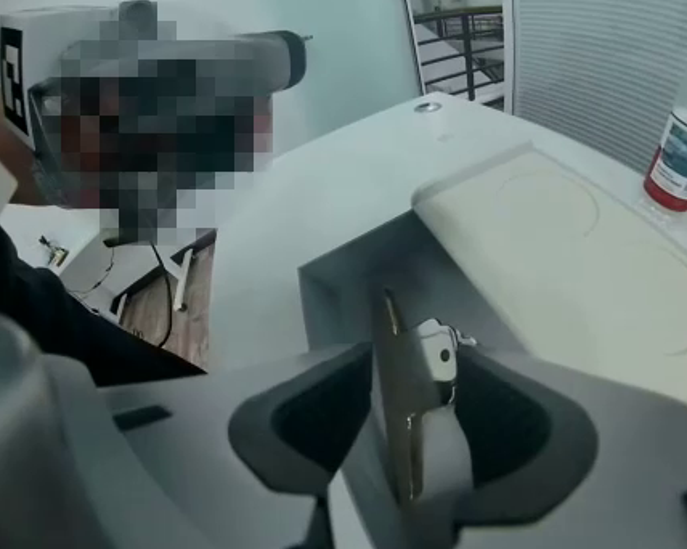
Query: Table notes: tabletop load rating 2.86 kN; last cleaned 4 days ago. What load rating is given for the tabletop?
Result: The tabletop's load rating is given as 2.86 kN.
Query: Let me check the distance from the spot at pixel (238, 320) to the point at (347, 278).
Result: 5.8 inches
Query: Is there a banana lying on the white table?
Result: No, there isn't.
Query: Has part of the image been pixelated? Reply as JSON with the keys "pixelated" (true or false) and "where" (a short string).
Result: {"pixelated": true, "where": "upper left"}
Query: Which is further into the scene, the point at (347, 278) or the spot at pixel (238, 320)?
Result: the spot at pixel (238, 320)
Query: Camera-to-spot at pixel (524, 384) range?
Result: 2.5 inches
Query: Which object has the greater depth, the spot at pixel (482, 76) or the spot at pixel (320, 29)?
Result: the spot at pixel (482, 76)
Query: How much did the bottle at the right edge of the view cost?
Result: I can't tell the bottle's price from a photo.
